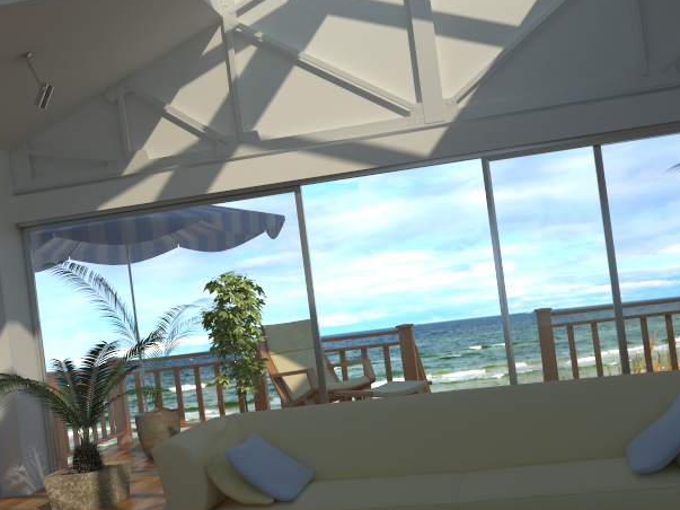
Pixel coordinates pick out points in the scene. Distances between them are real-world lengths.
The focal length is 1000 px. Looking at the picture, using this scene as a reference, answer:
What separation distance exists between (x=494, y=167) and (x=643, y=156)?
37.5 inches

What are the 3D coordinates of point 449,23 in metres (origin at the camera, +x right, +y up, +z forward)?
(0.74, 1.59, 7.00)

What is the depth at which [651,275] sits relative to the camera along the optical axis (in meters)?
6.73

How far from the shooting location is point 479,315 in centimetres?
1344

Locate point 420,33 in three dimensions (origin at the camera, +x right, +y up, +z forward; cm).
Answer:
(54, 152, 697)

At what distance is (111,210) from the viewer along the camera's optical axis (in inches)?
288

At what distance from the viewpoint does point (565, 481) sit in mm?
3831

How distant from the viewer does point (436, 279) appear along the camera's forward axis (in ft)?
44.4

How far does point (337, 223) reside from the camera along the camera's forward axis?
1360cm

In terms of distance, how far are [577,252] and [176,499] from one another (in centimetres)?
373

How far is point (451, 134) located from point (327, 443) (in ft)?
9.81

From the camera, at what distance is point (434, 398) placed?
4597mm

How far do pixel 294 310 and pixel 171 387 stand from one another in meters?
1.09

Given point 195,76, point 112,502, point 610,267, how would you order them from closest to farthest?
1. point 112,502
2. point 610,267
3. point 195,76

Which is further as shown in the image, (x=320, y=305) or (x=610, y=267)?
(x=320, y=305)

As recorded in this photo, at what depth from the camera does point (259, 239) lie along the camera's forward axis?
23.7 ft

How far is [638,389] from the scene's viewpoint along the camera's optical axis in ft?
14.4

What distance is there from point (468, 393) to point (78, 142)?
4097mm

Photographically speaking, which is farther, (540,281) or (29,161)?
(29,161)

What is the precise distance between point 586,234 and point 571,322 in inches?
23.4

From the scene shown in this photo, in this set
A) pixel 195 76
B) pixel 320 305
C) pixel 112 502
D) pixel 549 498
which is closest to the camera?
pixel 549 498

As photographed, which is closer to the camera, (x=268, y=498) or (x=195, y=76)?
(x=268, y=498)

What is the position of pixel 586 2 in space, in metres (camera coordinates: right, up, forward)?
(1.63, 1.67, 6.86)
